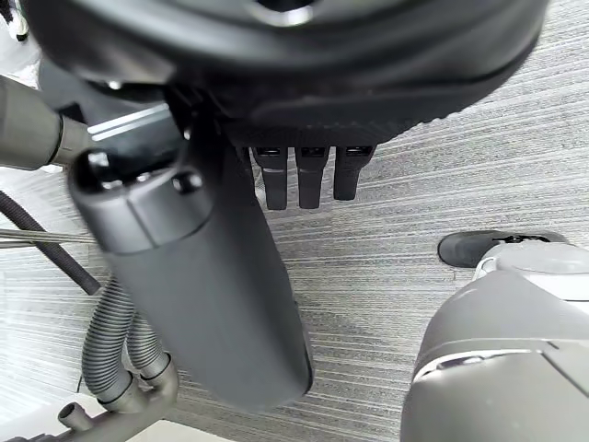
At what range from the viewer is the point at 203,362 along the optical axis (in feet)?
0.23

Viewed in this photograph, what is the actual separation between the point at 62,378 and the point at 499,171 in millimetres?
1481

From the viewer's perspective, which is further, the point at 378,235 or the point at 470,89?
the point at 378,235

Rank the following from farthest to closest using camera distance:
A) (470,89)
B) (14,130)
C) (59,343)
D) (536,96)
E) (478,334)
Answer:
(59,343)
(536,96)
(14,130)
(478,334)
(470,89)

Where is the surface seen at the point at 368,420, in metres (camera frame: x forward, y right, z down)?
(0.594, 0.150, 0.422)

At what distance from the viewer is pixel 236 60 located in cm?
4.3

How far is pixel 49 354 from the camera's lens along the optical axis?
1035 millimetres

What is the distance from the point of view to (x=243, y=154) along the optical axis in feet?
0.37

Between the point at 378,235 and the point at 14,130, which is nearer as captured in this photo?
the point at 14,130

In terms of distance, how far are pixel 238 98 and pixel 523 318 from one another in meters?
0.17

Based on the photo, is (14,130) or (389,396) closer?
(14,130)

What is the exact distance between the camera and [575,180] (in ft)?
1.54

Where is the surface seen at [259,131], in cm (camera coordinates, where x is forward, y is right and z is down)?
(8.1, -1.2, -2.7)

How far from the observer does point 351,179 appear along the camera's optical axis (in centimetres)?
14.9

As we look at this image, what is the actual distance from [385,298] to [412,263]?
95 mm

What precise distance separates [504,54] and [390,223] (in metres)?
0.57

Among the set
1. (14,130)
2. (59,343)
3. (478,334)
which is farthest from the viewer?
(59,343)

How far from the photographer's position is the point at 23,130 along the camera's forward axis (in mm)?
238

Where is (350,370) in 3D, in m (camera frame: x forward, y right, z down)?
(0.615, 0.114, 0.325)

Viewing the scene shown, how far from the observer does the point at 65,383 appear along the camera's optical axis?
98.0 centimetres

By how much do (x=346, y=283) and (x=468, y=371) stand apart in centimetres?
51.9

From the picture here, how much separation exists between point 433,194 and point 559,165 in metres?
0.21

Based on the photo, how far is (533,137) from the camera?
1.626ft
